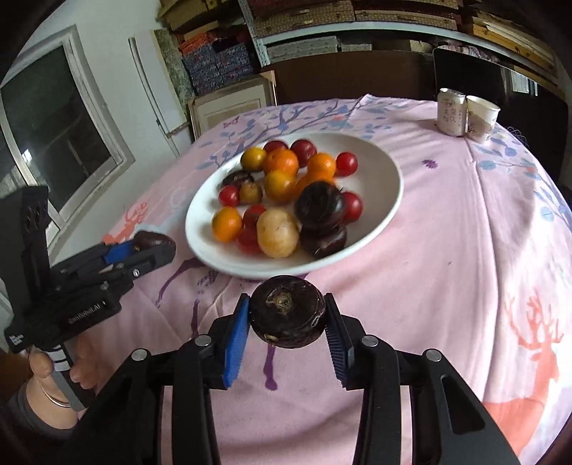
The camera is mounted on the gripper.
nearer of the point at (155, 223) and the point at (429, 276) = point at (429, 276)
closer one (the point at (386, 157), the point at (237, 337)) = point at (237, 337)
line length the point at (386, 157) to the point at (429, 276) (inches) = 5.8
